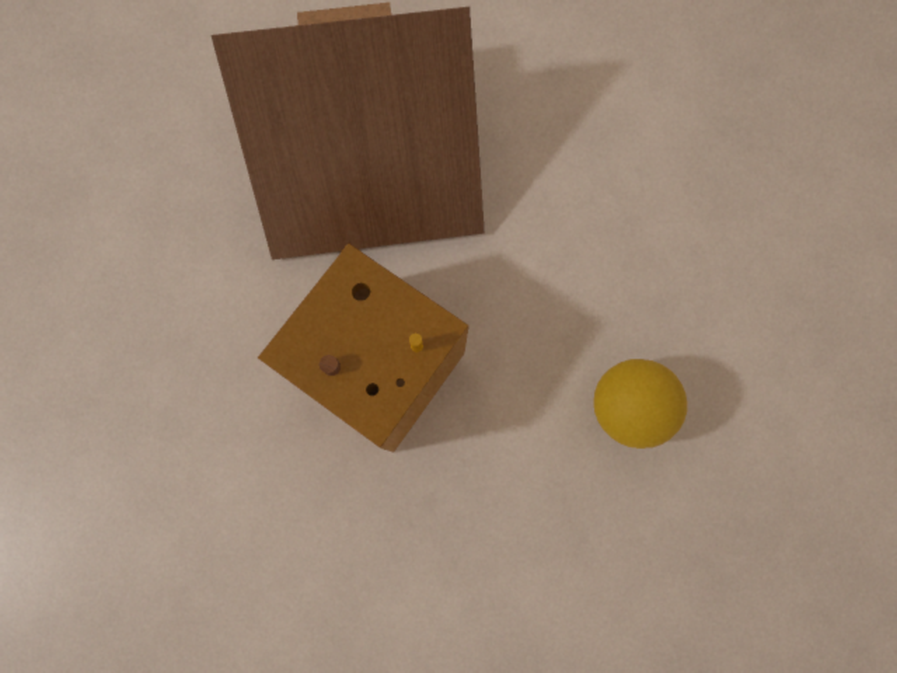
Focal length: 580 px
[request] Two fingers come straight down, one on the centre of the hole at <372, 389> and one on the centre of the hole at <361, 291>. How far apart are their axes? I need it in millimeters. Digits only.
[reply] 52
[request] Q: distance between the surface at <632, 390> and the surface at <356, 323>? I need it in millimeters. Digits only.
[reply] 156
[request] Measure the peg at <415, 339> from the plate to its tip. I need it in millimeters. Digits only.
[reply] 16
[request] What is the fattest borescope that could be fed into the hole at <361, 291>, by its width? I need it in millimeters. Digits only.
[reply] 10
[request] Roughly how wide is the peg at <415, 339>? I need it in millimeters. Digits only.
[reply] 6
